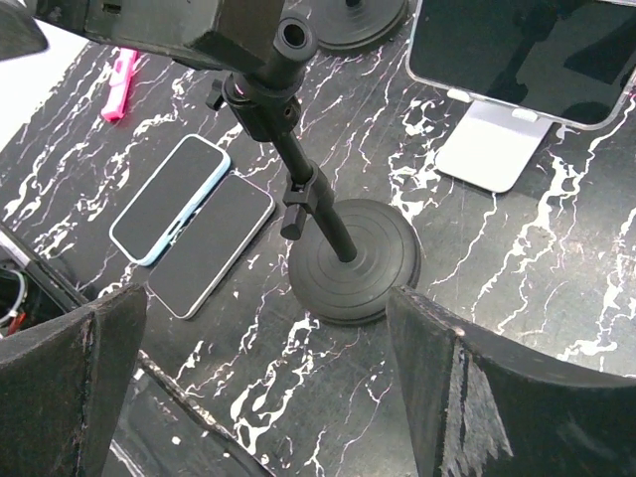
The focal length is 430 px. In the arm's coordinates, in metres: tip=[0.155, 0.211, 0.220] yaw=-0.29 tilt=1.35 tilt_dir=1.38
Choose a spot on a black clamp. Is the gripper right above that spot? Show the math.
Black clamp: at (308, 198)
Going straight down, the gripper lands at: (383, 377)
Gap right in the image ≈ -0.004 m
Gap up in the image ≈ 0.075 m
Image right, in the arm's axes = (cos(yaw), sin(yaw)) = (cos(-0.29), sin(-0.29)) = (0.958, -0.286)
Image up, in the arm's axes = (-sin(yaw), cos(yaw)) = (0.286, 0.958)
Move = gap right × image right + gap up × image up = -0.004 × (0.958, -0.286) + 0.075 × (0.286, 0.958) = (0.018, 0.073) m
Goal = tip + move = (0.155, 0.211) + (0.018, 0.073) = (0.173, 0.284) m
Distance to move = √(0.018² + 0.073²) = 0.075 m
Lined up (within 0.02 m)? 0.075 ≥ 0.02, so no
